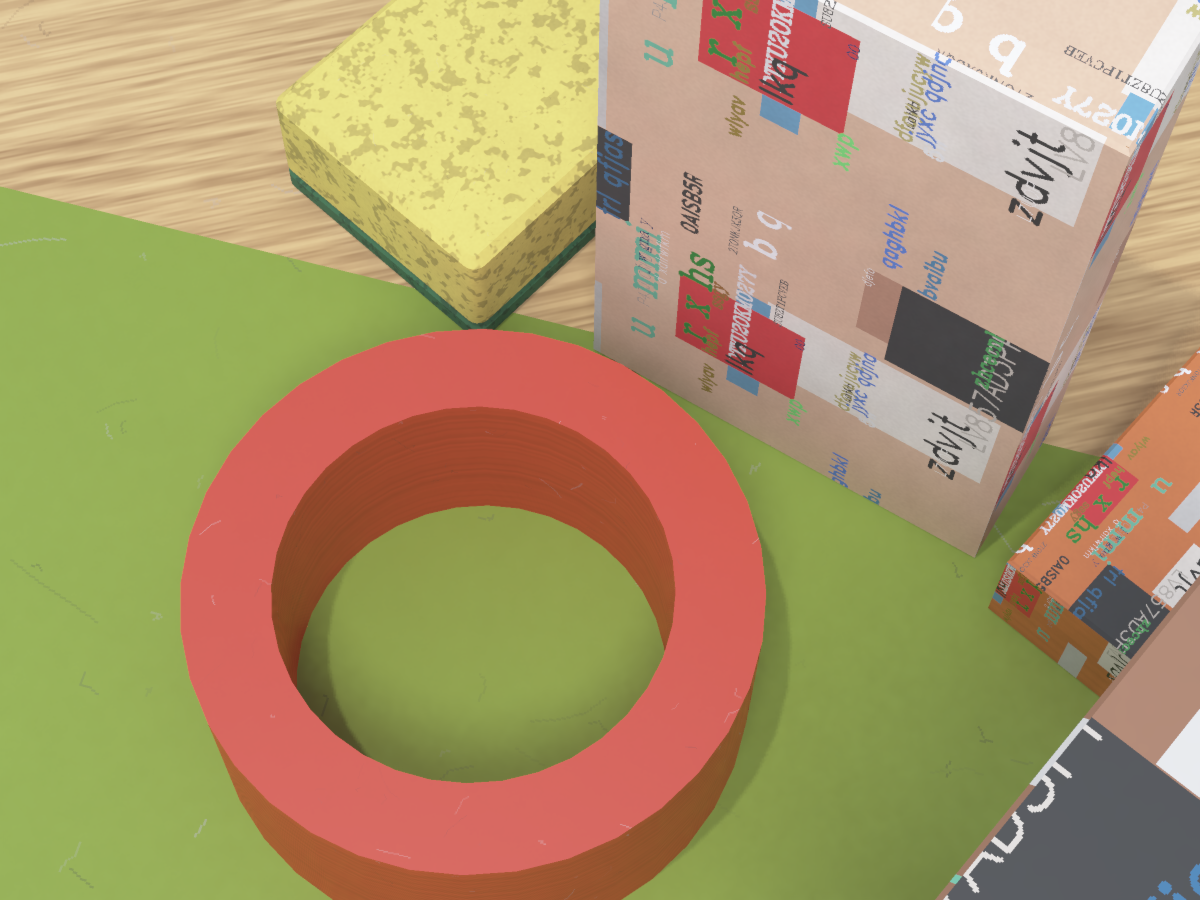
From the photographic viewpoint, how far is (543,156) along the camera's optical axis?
0.521m

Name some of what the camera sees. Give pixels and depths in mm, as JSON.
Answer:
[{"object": "sponge", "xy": [457, 145], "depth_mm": 522}]

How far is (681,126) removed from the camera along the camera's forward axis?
441mm

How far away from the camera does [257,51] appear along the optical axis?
572 millimetres

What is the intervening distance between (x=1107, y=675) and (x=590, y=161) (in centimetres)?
15.1

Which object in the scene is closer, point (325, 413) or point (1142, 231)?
point (325, 413)

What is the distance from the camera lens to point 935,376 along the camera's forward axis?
1.524ft

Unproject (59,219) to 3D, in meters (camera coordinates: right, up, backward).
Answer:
(-0.121, 0.051, -0.552)

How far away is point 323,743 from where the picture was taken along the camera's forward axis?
1.481ft

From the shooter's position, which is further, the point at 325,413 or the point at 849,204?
the point at 325,413

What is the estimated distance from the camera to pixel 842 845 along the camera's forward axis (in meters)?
0.494

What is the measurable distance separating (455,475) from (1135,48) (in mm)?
182

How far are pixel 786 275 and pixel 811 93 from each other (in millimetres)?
61

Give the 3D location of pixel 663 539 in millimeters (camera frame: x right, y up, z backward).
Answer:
(12, -17, -474)

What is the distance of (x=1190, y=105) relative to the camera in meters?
0.569

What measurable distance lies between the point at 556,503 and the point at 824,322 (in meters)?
0.077

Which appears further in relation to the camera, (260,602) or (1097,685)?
(1097,685)

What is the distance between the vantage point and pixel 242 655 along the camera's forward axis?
45.8cm
